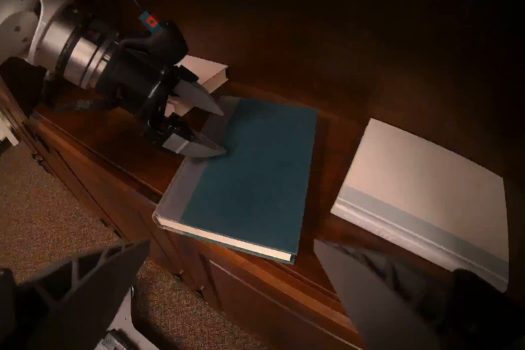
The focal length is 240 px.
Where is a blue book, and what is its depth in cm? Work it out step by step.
Location: (241, 199)
Edge pixels: (186, 158), (307, 187)
Apparent size = √((307 - 186)² + (187 - 158)²) = 124 px
Physical size ≈ 15.6 cm
Depth = focal length × physical size / apparent size = 240 × 15.6 / 124 = 30.2 cm
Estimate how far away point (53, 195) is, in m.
1.29
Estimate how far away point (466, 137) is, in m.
0.30
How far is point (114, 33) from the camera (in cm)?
23.3
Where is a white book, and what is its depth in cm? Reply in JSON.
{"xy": [419, 195], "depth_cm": 28.1}
